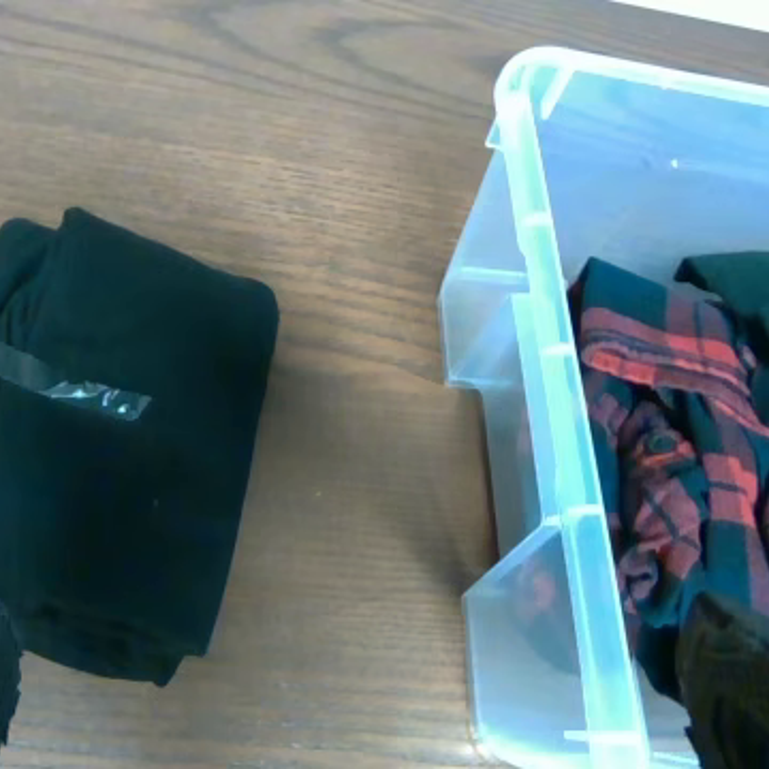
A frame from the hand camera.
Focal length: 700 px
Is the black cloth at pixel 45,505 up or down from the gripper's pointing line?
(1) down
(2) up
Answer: (1)
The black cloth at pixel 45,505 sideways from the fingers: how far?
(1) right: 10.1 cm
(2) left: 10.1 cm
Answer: (2)
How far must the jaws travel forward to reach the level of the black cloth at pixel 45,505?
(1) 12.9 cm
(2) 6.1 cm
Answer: (1)
